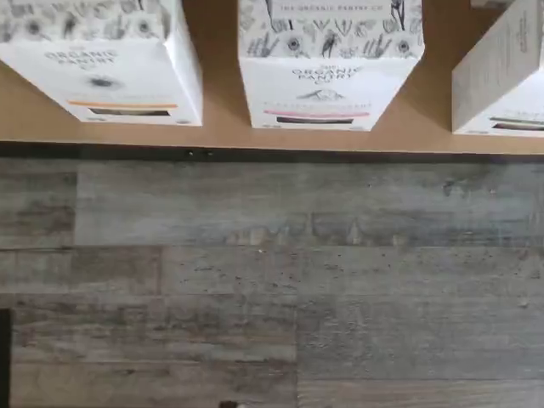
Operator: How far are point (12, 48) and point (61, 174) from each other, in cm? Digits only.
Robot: 25.7
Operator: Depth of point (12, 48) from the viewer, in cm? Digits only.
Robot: 34.0
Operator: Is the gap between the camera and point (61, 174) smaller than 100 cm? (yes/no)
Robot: Yes.
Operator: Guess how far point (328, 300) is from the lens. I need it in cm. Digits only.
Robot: 56.0
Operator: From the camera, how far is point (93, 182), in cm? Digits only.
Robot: 57.7
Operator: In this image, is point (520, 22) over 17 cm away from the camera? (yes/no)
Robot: Yes.
